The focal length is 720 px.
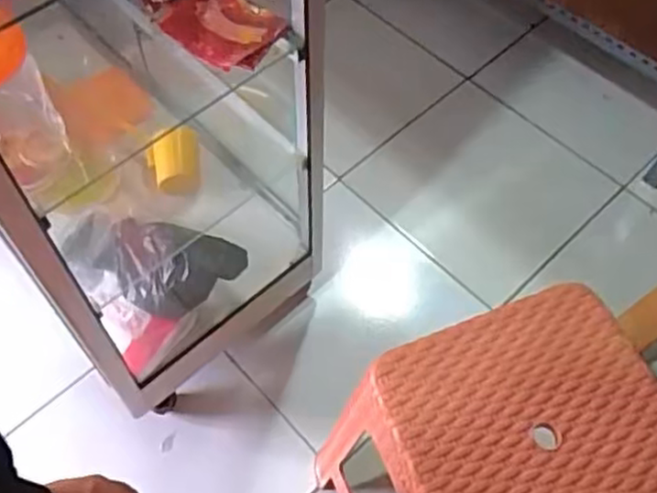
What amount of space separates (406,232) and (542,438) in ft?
2.24

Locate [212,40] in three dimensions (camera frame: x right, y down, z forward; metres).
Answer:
(-0.128, -0.227, 0.767)

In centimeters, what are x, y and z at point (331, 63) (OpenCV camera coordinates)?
(0.6, -43.9, 168.2)

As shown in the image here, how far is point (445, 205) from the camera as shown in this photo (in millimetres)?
1376

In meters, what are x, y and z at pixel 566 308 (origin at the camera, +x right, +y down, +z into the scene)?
(0.260, 0.065, 0.806)

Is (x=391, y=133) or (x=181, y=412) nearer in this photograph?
(x=181, y=412)

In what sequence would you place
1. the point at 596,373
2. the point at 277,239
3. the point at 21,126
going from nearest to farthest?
the point at 21,126, the point at 596,373, the point at 277,239

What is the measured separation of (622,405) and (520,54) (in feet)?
3.68

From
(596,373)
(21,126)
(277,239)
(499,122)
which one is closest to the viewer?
(21,126)

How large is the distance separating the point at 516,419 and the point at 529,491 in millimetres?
68

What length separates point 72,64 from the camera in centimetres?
142.3

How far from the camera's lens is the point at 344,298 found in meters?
1.33

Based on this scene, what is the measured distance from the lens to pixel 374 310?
1.31m

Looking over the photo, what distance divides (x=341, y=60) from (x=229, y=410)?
0.85 m

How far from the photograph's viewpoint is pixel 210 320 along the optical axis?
113.2 cm

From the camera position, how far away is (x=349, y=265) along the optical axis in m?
1.37

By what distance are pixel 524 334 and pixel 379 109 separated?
0.92m

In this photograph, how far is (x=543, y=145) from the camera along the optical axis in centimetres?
160.0

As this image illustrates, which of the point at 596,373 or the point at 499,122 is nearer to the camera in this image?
the point at 596,373

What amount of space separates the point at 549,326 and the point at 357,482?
19.92 inches

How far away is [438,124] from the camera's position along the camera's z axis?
1.59m

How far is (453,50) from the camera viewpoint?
1849 millimetres

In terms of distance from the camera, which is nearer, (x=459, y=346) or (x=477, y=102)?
(x=459, y=346)
